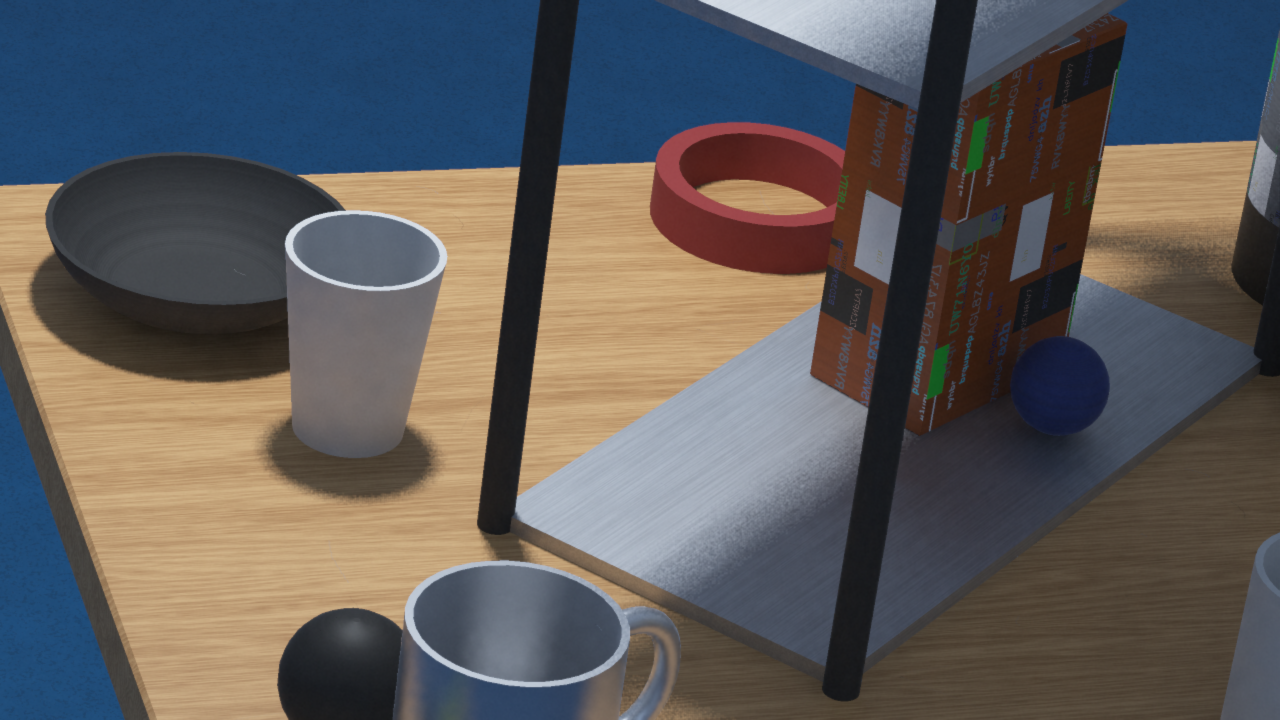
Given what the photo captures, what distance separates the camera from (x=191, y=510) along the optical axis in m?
1.942

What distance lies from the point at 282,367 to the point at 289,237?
93 mm

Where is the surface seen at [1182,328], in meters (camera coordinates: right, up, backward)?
(0.237, 0.014, -2.152)

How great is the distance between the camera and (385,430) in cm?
198.8

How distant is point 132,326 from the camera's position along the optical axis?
6.759 feet

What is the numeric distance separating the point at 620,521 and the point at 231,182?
0.907ft

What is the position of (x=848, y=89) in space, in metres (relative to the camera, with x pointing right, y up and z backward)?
(0.156, 0.203, -3.684)

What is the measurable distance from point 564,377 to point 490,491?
133mm

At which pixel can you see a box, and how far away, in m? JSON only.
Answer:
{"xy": [984, 232], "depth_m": 2.013}

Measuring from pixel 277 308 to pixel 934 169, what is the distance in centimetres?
37.2

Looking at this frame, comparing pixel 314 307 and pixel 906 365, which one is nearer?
pixel 906 365

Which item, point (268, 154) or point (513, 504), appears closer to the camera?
point (513, 504)

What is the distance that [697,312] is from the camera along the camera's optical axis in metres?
2.128

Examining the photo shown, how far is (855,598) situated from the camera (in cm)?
185.7

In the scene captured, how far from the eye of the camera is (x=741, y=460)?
2011mm

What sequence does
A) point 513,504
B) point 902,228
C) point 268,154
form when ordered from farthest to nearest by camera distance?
point 268,154
point 513,504
point 902,228

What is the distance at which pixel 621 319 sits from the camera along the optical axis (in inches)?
83.26

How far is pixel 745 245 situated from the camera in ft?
7.083
